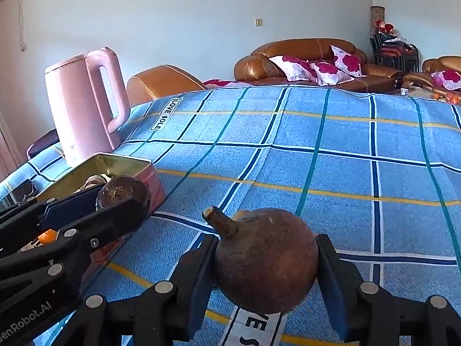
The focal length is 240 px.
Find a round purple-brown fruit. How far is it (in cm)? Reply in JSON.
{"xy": [266, 253], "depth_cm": 8.9}
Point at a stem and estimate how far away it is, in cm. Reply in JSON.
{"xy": [214, 216], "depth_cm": 9.1}
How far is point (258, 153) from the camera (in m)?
0.333
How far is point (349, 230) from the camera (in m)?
0.208
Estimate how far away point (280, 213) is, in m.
0.103
